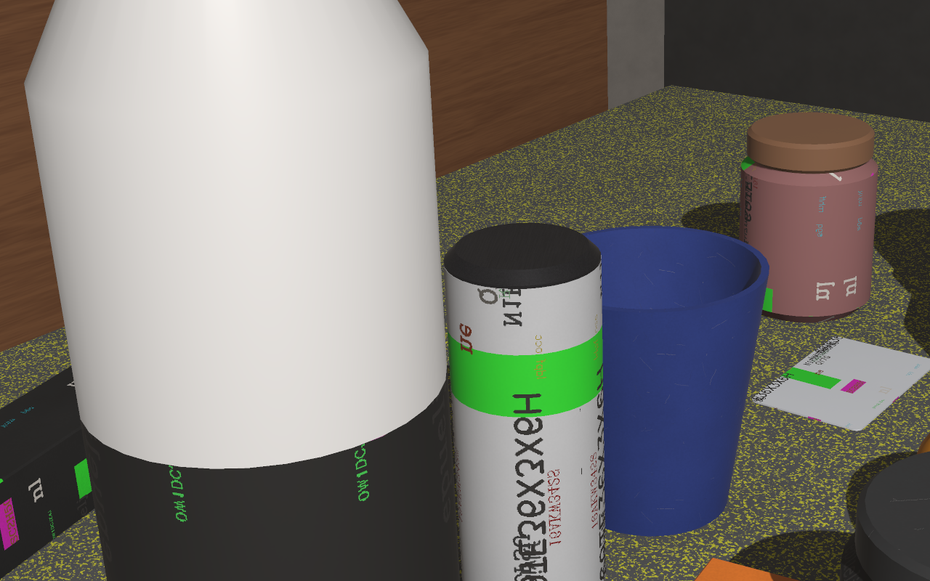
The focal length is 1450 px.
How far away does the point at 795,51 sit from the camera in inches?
81.28

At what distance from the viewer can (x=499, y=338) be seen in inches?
18.54

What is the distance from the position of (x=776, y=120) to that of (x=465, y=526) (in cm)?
33.1

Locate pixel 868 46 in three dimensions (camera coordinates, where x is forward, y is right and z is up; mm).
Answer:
(1990, 555, 335)

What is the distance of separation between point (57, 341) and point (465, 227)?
0.864 ft

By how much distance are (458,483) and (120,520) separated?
7.90 inches

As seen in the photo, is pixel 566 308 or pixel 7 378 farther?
pixel 7 378

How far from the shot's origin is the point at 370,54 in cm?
29.5

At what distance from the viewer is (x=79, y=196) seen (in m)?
0.296

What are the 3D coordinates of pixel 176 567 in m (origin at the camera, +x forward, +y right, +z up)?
(0.322, -0.064, -0.062)

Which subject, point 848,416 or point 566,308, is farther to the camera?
point 848,416

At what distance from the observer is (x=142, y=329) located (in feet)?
0.984

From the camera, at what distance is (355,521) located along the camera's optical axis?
0.321 m

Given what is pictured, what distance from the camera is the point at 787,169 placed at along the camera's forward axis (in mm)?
713

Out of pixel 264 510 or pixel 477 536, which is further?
pixel 477 536

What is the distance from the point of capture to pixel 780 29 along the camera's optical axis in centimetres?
206.9

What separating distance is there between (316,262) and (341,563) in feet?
0.235
